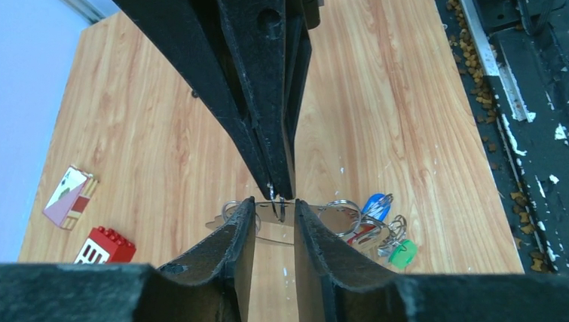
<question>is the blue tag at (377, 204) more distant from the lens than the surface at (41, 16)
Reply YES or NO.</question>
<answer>NO</answer>
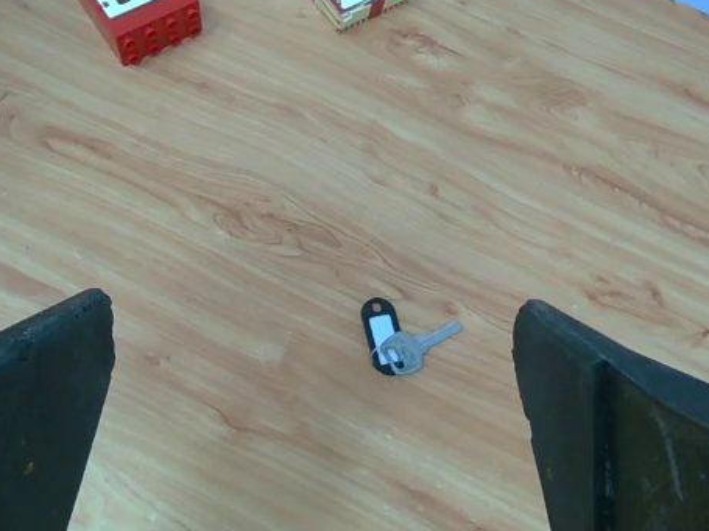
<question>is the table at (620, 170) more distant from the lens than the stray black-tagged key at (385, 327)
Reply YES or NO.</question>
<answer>YES</answer>
